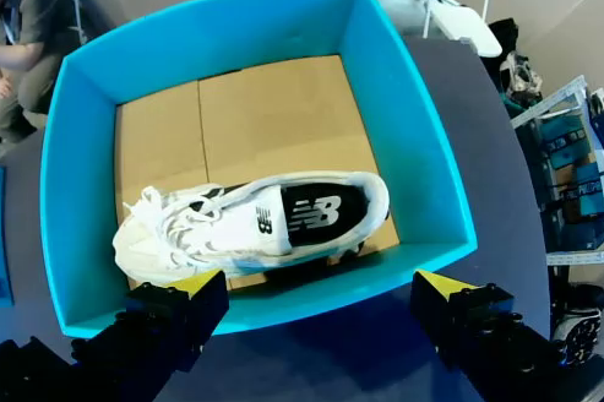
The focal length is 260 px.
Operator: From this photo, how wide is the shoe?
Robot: ~68 millimeters
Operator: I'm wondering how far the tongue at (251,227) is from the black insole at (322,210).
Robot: ~88 millimeters
